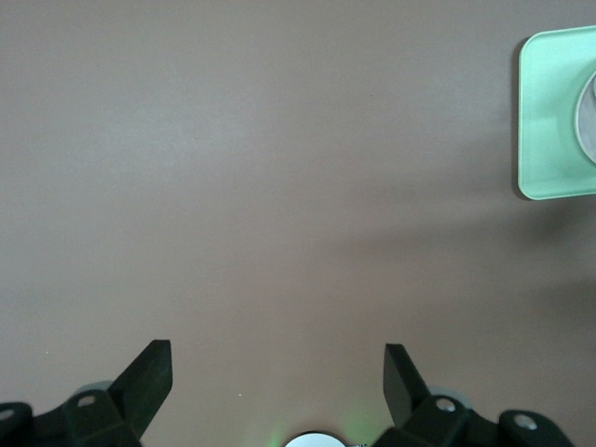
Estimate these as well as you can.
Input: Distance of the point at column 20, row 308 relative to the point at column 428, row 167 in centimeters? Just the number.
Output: 77.0
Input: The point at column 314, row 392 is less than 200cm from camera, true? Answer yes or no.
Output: yes
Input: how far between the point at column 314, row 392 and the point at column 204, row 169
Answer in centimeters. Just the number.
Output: 46.1
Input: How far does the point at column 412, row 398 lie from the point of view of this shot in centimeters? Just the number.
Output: 11.4
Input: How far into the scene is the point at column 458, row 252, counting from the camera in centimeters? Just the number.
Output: 63.9
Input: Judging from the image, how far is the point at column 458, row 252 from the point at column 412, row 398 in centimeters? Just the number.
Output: 57.9
